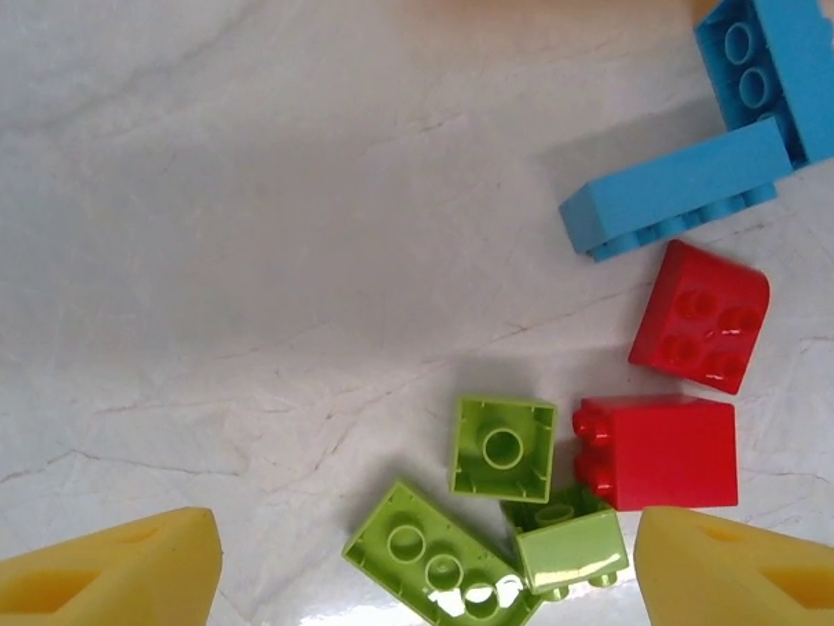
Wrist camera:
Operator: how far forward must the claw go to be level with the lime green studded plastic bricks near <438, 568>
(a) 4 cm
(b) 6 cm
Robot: b
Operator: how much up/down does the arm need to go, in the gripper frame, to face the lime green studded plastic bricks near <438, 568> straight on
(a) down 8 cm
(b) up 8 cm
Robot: a
